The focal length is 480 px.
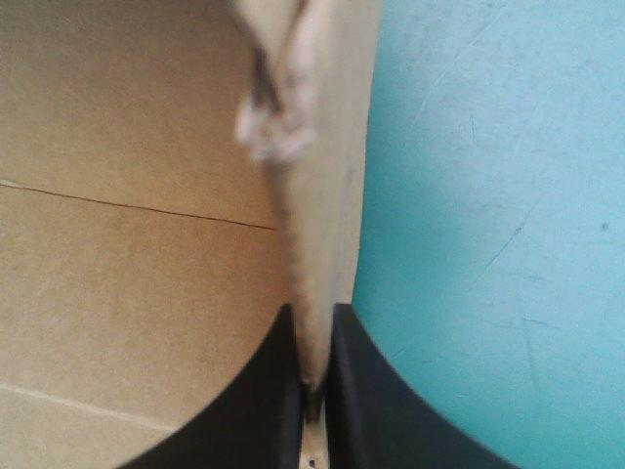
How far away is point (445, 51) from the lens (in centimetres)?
23.4

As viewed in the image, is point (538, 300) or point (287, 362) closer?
point (287, 362)

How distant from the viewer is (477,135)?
0.769 feet

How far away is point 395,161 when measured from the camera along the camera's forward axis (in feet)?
0.797

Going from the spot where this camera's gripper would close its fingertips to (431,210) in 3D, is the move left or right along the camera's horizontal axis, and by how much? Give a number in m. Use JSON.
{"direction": "right", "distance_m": 0.059}

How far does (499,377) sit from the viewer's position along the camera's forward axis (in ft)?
0.795

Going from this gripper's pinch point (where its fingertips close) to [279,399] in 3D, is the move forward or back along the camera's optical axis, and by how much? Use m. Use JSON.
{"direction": "back", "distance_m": 0.045}

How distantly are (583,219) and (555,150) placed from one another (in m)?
0.035

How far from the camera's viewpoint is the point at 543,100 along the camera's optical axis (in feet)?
0.745

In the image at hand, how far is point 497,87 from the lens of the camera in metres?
0.231

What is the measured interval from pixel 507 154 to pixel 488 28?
2.36 inches

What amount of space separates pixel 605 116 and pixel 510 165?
4.6 centimetres

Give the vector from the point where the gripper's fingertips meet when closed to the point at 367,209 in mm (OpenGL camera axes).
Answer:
(28, 33, -126)

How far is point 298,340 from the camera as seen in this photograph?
98 millimetres

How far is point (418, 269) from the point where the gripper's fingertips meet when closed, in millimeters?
134

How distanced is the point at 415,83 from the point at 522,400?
0.542 ft

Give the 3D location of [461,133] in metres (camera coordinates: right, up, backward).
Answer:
(0.073, 0.038, -0.236)

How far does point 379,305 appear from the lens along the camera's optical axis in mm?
251

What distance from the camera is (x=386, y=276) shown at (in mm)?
249

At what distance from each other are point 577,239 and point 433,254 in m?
0.066

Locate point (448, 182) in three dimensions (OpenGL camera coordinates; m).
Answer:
(0.068, 0.015, -0.239)

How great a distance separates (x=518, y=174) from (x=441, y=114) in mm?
46

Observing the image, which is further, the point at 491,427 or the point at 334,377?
the point at 491,427

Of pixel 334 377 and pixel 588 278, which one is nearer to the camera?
pixel 334 377

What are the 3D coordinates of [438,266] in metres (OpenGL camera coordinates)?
(0.064, -0.027, -0.243)
